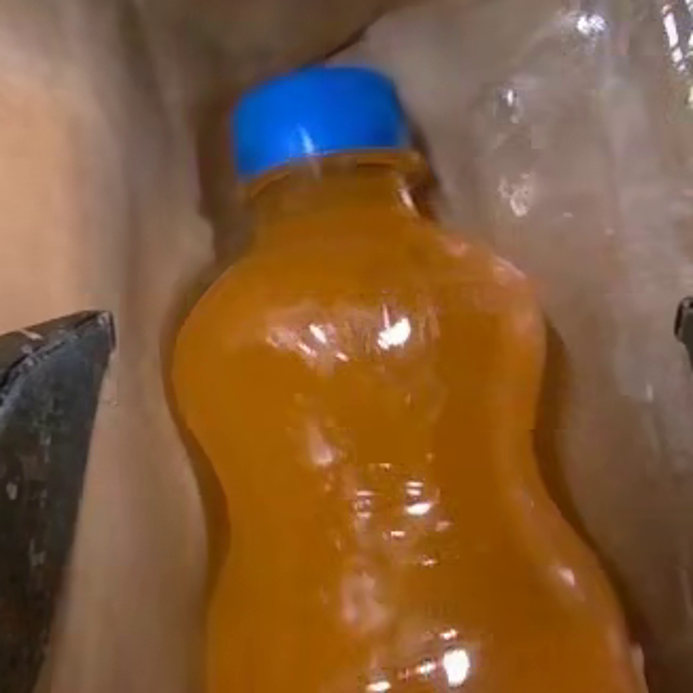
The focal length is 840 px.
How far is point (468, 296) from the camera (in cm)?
11.8
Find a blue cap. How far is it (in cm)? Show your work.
Pixel: (317, 117)
Edges: (230, 133), (399, 98)
Size in the image = √((399 - 230)² + (133 - 98)²) = 173 px
True size ≈ 2.7 cm
Distance from the camera = focal length × true size / size in the image = 840 × 2.7 / 173 = 13.1 cm
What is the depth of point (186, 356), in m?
0.121
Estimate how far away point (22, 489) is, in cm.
7.5
